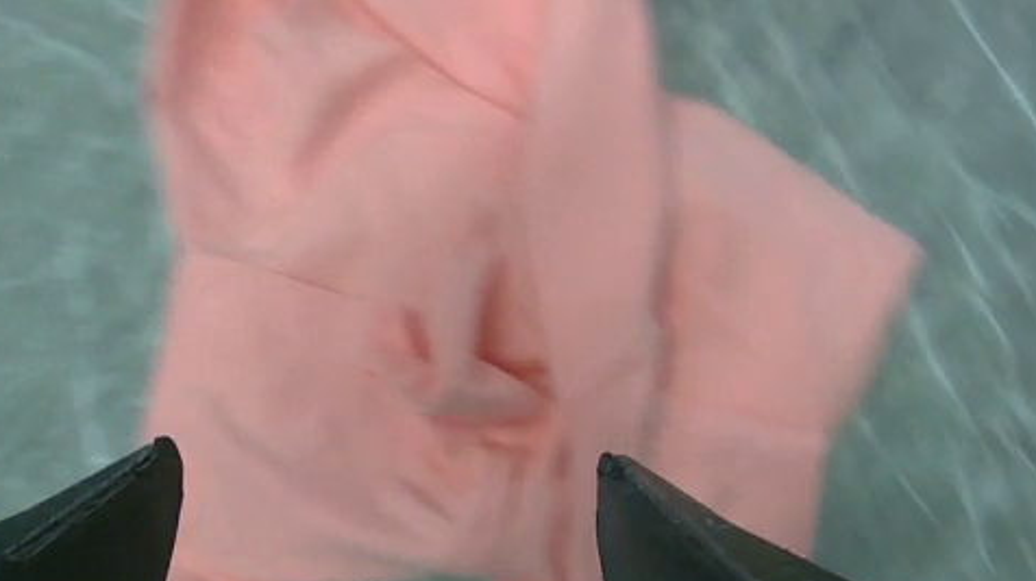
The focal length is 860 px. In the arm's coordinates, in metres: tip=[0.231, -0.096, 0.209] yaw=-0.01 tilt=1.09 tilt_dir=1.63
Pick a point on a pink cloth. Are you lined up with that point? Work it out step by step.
Pink cloth: pixel (482, 264)
Where the gripper would land if it went straight down: (468, 512)
Offset right in the picture: about 0.004 m
Offset up in the picture: about 0.105 m
Picture right, in the arm's axes = (cos(yaw), sin(yaw)) = (cos(-0.01), sin(-0.01)) = (1.000, -0.010)
Picture up, in the arm's axes = (-sin(yaw), cos(yaw)) = (0.010, 1.000)
Move = offset right * picture right + offset up * picture up = 0.004 * (1.000, -0.010) + 0.105 * (0.010, 1.000) = (0.005, 0.105) m
New position = tip + move = (0.231, -0.096) + (0.005, 0.105) = (0.236, 0.009) m
Length of the move = sqrt(0.005^2 + 0.105^2) = 0.105 m
Lined up (within 0.02 m)? 0.105 >= 0.02, so no
